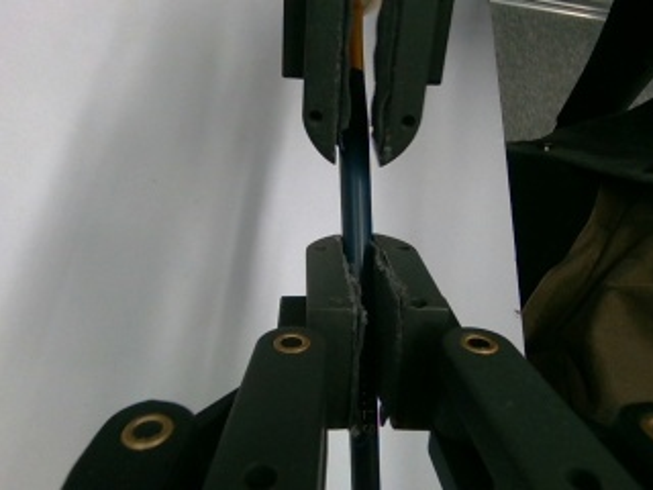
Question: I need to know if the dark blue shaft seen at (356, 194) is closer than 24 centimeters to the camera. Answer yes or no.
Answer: yes

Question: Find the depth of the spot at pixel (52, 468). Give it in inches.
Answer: roughly 6.3 inches

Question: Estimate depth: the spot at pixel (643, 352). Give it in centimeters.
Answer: roughly 26.1 centimeters

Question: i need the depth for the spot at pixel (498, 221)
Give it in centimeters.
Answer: roughly 21.9 centimeters

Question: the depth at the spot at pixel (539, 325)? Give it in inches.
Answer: roughly 12.5 inches

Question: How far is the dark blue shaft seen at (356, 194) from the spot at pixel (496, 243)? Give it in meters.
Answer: roughly 0.140 meters

